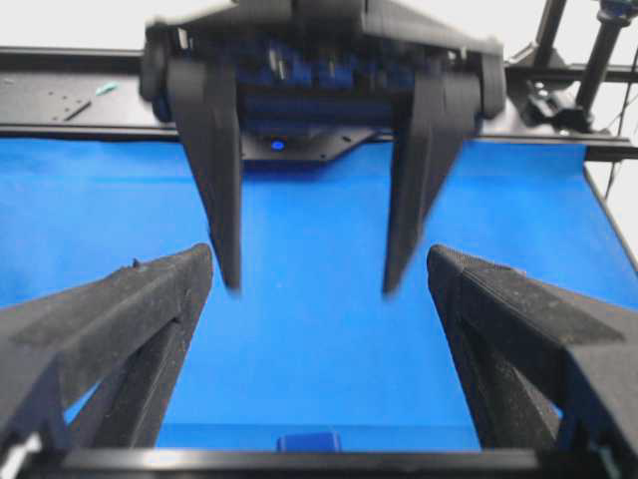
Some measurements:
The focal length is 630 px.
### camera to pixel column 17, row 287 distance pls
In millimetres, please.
approx. 505mm

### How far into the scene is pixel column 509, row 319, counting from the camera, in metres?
approx. 0.109m

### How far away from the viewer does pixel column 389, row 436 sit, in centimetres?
approx. 42.2cm

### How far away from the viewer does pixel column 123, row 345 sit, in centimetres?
approx. 11.1cm

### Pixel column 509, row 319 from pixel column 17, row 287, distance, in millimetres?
approx. 478mm

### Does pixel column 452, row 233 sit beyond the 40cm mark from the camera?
yes

